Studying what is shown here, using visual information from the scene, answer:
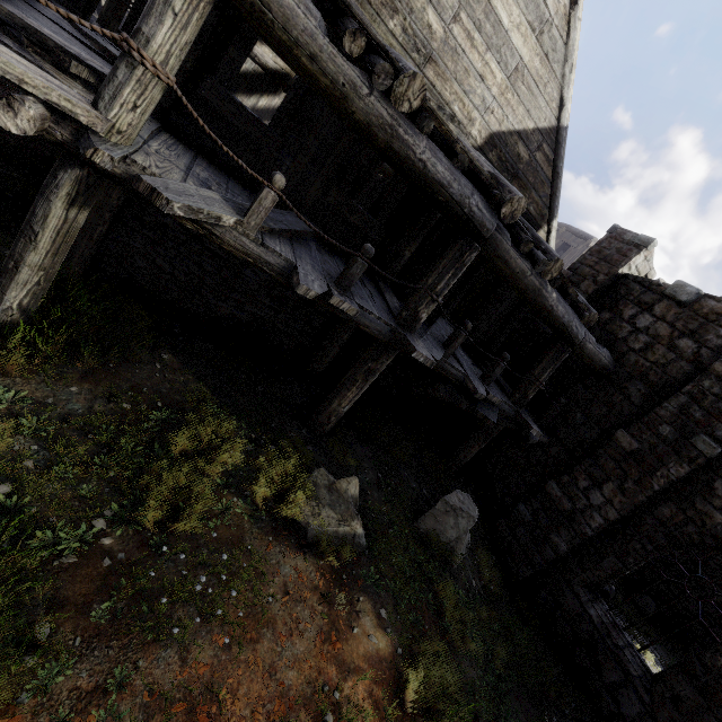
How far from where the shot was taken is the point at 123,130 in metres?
3.67

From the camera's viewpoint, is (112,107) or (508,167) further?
(508,167)

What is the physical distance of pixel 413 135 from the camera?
183 inches

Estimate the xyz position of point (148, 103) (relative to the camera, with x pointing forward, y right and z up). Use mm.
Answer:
(3684, -2170, 2630)

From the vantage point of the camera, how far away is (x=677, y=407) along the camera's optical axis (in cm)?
779

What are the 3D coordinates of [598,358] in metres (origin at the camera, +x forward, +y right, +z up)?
(8.62, 5.67, 0.07)

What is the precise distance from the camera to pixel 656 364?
8.68 metres

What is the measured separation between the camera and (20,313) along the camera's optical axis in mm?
4277

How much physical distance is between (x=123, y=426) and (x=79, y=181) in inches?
112

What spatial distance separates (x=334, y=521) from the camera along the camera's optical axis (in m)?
5.08

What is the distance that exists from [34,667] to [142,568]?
102 cm

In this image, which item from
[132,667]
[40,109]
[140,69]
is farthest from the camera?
[140,69]

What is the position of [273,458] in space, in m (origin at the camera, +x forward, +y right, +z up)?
(5.27, -1.28, -1.43)

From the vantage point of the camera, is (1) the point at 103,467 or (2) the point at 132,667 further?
(1) the point at 103,467

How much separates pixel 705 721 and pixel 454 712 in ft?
18.2

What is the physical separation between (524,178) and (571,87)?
1.70 m

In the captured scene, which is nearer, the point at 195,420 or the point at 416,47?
the point at 195,420

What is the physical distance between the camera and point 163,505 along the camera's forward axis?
4117mm

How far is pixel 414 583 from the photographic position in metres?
5.34

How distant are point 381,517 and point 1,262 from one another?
706cm

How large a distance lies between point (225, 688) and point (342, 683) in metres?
1.20

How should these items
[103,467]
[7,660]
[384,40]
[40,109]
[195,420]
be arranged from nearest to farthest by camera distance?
[7,660] → [40,109] → [103,467] → [195,420] → [384,40]

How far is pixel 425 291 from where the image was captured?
590 cm
